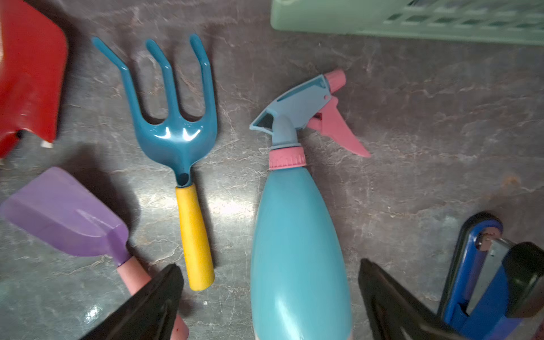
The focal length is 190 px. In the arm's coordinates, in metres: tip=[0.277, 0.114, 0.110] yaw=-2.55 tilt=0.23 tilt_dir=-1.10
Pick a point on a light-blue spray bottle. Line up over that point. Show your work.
Light-blue spray bottle: pixel (301, 302)
Where the gripper would land: (267, 217)
Error right in the picture ≈ 0.022 m
Error up in the picture ≈ -0.044 m
Picture right, in the arm's axes = (cos(yaw), sin(yaw)) = (cos(-2.55), sin(-2.55)) = (-0.830, -0.558)
Picture up, in the arm's axes = (-sin(yaw), cos(yaw)) = (0.558, -0.830)
Move = error right × picture right + error up × picture up = 0.022 × (-0.830, -0.558) + (-0.044) × (0.558, -0.830) = (-0.043, 0.024) m
New position = tip + move = (0.277, 0.114) + (-0.043, 0.024) = (0.234, 0.138) m
Length of the move = √((-0.043)² + 0.024²) = 0.049 m
Lined up before moving (within 0.02 m)? 0.049 ≥ 0.02, so no
